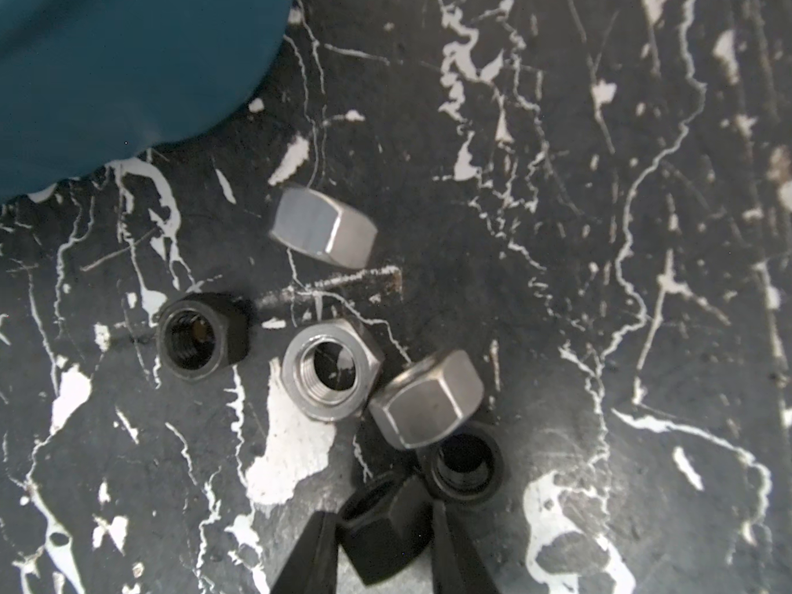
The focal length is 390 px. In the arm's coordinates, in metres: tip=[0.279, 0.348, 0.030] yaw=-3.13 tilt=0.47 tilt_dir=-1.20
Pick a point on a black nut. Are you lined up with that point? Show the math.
Black nut: pixel (388, 511)
Spot straight below the gripper: (388, 529)
Error right in the image: about 0.001 m
Error up in the image: about 0.009 m
Image right, in the arm's axes = (cos(yaw), sin(yaw)) = (cos(-3.13), sin(-3.13)) = (-1.000, -0.012)
Image up, in the arm's axes = (-sin(yaw), cos(yaw)) = (0.012, -1.000)
Move = error right * image right + error up * image up = 0.001 * (-1.000, -0.012) + 0.009 * (0.012, -1.000) = (-0.001, -0.009) m
Target = tip + move = (0.279, 0.348) + (-0.001, -0.009) = (0.278, 0.339) m
Distance to move = sqrt((-0.001)^2 + (-0.009)^2) = 0.009 m
Lined up (within 0.02 m)? 0.009 < 0.02, so yes
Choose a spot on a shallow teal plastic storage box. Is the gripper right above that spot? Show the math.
Shallow teal plastic storage box: pixel (25, 66)
Spot straight below the gripper: (388, 529)
Error right in the image: about -0.049 m
Error up in the image: about 0.086 m
Image right, in the arm's axes = (cos(yaw), sin(yaw)) = (cos(-3.13), sin(-3.13)) = (-1.000, -0.012)
Image up, in the arm's axes = (-sin(yaw), cos(yaw)) = (0.012, -1.000)
Move = error right * image right + error up * image up = -0.049 * (-1.000, -0.012) + 0.086 * (0.012, -1.000) = (0.050, -0.085) m
Target = tip + move = (0.279, 0.348) + (0.050, -0.085) = (0.329, 0.263) m
Distance to move = sqrt(0.050^2 + (-0.085)^2) = 0.099 m
Lined up (within 0.02 m)? 0.099 >= 0.02, so no
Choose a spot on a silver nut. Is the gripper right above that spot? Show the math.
Silver nut: pixel (423, 405)
Spot straight below the gripper: (388, 529)
Error right in the image: about 0.008 m
Error up in the image: about 0.031 m
Image right, in the arm's axes = (cos(yaw), sin(yaw)) = (cos(-3.13), sin(-3.13)) = (-1.000, -0.012)
Image up, in the arm's axes = (-sin(yaw), cos(yaw)) = (0.012, -1.000)
Move = error right * image right + error up * image up = 0.008 * (-1.000, -0.012) + 0.031 * (0.012, -1.000) = (-0.008, -0.031) m
Target = tip + move = (0.279, 0.348) + (-0.008, -0.031) = (0.271, 0.317) m
Distance to move = sqrt((-0.008)^2 + (-0.031)^2) = 0.032 m
Lined up (within 0.02 m)? 0.032 >= 0.02, so no
